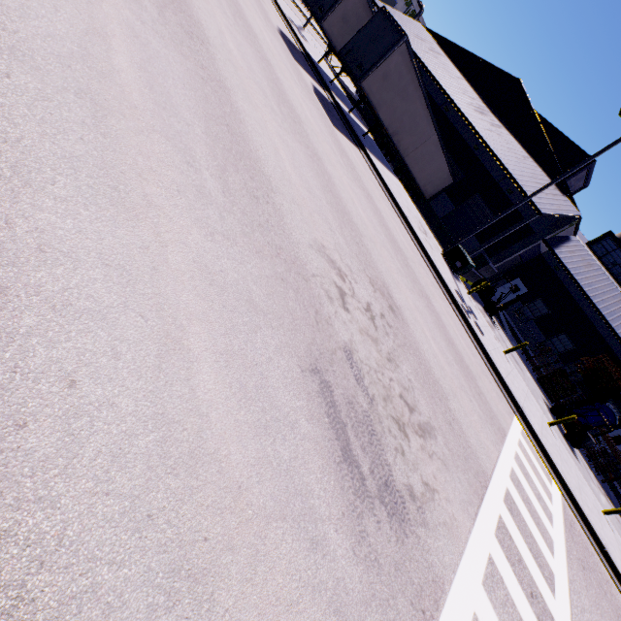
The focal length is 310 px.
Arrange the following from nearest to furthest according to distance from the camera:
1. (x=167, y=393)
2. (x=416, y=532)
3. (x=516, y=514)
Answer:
1. (x=167, y=393)
2. (x=416, y=532)
3. (x=516, y=514)

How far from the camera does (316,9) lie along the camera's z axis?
17375mm

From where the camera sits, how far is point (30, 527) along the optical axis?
1.72 m

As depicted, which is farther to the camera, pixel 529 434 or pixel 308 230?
pixel 529 434

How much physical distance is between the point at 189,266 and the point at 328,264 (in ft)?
11.1

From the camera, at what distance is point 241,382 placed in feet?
10.7

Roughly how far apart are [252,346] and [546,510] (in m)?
10.6

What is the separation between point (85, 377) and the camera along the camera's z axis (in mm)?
2268

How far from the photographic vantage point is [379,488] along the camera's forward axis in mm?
4051

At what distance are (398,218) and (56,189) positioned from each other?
14.5 m

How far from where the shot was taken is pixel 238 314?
12.3 feet

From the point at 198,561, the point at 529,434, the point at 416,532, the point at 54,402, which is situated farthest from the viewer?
the point at 529,434

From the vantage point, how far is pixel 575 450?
63.5ft

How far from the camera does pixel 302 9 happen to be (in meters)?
39.5

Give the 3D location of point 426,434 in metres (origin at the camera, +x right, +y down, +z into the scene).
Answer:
(2.17, 2.31, 5.81)

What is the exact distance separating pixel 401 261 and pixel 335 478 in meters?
9.05

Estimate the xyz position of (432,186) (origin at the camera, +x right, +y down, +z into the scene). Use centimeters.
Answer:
(1057, -1074, 2695)

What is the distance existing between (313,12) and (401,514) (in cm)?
2367

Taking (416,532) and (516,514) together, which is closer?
(416,532)

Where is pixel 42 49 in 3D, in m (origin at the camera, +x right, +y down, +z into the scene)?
(-3.10, -3.01, 3.58)

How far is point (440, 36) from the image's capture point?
1137 inches

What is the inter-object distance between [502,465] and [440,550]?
4.97 m

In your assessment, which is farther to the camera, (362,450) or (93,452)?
(362,450)
